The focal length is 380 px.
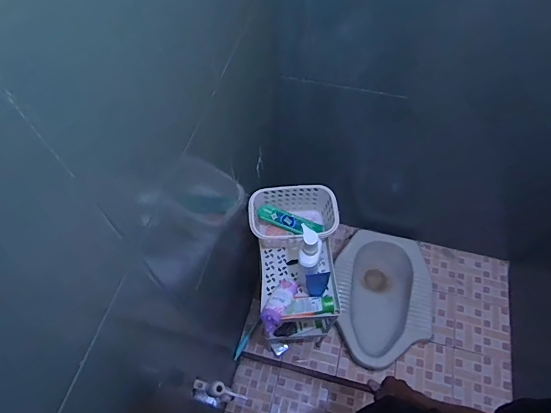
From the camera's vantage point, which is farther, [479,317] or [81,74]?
[479,317]

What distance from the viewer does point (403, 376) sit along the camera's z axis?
4.526ft

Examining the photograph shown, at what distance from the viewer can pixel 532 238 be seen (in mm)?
1592

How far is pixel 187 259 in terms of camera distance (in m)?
1.132

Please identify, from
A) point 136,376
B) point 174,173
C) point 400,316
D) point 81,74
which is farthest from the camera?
point 400,316

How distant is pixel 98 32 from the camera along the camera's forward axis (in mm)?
934

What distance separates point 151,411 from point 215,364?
278 mm

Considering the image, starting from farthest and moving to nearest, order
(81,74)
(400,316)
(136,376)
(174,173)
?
(400,316) > (136,376) > (174,173) > (81,74)

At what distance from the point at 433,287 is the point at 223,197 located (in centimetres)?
93.6

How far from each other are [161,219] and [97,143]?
259 millimetres

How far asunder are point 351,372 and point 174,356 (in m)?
0.660

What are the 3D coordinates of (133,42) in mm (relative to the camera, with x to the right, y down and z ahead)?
(-359, -416, 968)

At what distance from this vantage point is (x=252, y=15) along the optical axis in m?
0.941

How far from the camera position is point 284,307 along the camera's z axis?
37.34 inches

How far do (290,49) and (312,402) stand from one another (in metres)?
1.278

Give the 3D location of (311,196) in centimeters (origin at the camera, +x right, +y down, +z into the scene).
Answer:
(10.1, -2.9, 108.4)

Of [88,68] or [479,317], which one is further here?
[479,317]

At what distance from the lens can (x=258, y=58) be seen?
1.018 m

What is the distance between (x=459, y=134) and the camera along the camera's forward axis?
1481mm

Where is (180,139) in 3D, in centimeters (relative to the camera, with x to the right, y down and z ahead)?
(-27.2, -19.1, 109.4)

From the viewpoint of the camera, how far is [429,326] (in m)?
1.462

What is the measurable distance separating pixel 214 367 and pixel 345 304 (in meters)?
0.579

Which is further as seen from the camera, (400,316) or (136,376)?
(400,316)
